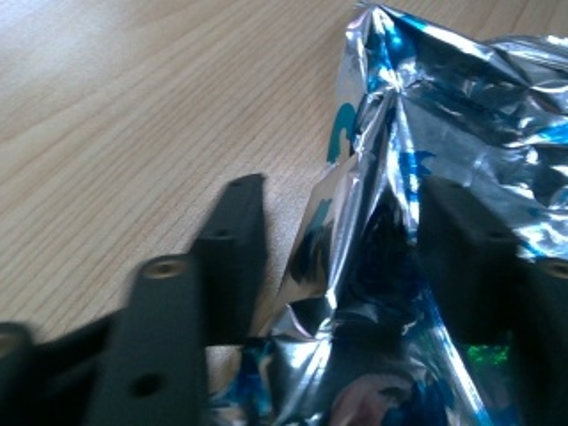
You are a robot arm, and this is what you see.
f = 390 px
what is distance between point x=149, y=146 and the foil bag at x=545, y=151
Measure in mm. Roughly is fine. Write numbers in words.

one hundred nineteen millimetres

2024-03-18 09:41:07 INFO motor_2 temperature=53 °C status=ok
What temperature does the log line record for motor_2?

The log records 53 °C for motor_2.

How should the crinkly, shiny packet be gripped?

Gently, without crushing or tearing it

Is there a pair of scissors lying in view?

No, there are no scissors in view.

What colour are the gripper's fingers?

Black

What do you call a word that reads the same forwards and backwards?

A palindrome

